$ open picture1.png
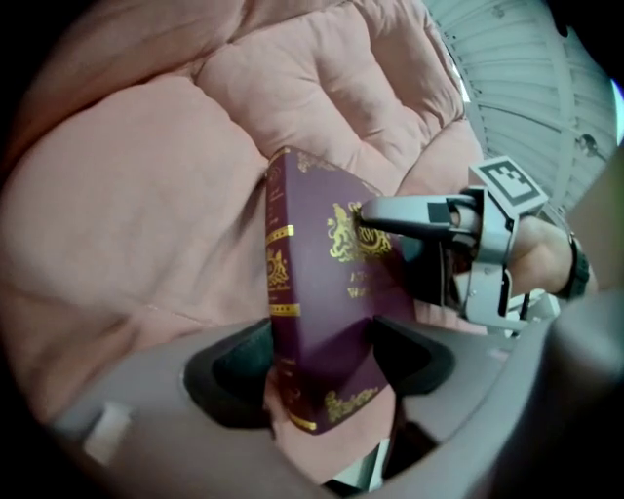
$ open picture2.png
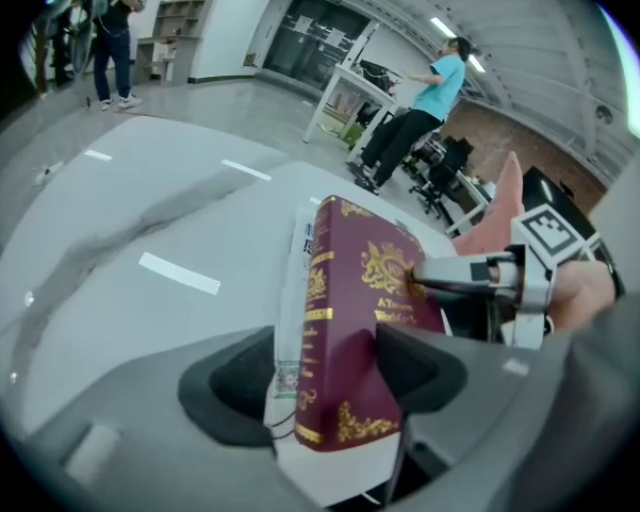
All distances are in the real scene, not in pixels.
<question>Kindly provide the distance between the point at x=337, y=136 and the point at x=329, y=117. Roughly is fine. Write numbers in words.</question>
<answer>Thirty centimetres</answer>
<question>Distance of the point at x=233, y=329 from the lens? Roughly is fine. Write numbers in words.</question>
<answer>Twelve centimetres</answer>
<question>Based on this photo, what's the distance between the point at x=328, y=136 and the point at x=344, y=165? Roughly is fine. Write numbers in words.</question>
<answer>Seventy centimetres</answer>
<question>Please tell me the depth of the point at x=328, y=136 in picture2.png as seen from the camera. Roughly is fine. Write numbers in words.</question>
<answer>One hundred seventy-five centimetres</answer>
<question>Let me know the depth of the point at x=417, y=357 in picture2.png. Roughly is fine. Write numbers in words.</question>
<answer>Seven centimetres</answer>
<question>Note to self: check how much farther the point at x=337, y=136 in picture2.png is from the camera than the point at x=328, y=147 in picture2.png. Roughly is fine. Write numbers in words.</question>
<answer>Thirty-three centimetres</answer>
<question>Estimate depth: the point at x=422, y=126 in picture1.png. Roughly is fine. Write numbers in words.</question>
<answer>Twenty-one centimetres</answer>
